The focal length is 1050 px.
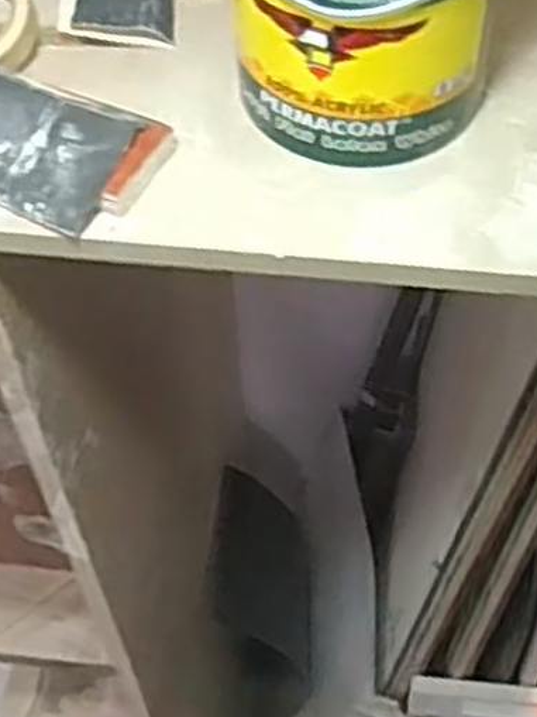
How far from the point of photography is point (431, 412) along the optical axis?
1543mm

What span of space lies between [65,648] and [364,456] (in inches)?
25.95

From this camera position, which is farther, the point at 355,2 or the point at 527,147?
the point at 527,147

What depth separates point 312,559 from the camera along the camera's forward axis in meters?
2.07

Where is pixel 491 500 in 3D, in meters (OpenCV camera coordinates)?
(0.222, 0.138, 1.072)

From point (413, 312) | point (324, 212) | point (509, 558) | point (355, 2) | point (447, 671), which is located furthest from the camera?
point (413, 312)

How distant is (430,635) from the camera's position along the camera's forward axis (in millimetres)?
1369

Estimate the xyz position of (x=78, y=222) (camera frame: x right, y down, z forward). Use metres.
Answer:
(-0.109, -0.079, 0.610)

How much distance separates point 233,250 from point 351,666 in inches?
53.64

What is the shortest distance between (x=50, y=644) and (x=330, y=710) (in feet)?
2.66

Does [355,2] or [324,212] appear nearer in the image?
[355,2]

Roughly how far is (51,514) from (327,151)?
45.2 cm

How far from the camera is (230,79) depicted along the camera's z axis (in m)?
0.69

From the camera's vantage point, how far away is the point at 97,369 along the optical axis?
110.6 centimetres

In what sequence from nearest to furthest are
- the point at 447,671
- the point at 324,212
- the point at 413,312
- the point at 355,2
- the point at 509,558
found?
the point at 355,2
the point at 324,212
the point at 509,558
the point at 447,671
the point at 413,312

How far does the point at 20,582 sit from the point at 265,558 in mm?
960

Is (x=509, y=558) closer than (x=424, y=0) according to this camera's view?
No

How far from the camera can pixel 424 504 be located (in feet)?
5.02

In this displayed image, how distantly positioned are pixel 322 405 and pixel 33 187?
1.44 meters

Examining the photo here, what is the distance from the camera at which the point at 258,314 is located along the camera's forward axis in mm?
2030

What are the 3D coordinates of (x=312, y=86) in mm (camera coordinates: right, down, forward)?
(25, -157, 595)

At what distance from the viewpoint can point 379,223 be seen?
2.020ft

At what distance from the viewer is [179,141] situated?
657mm
